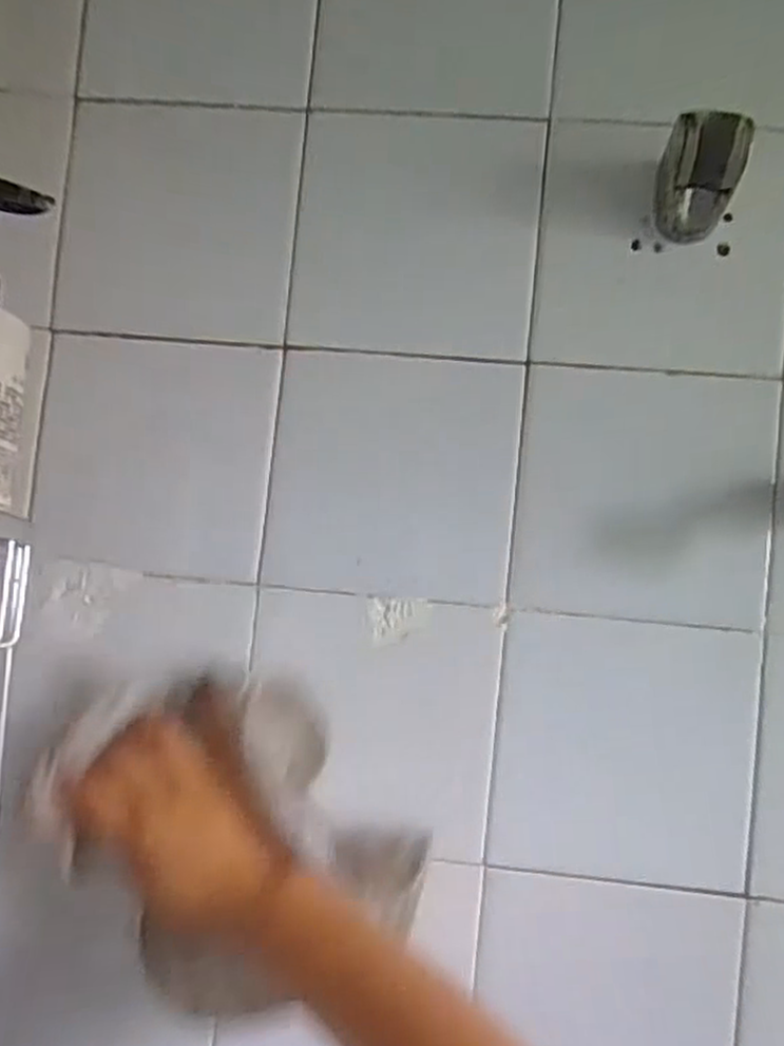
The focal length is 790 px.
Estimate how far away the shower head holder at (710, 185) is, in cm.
44.5
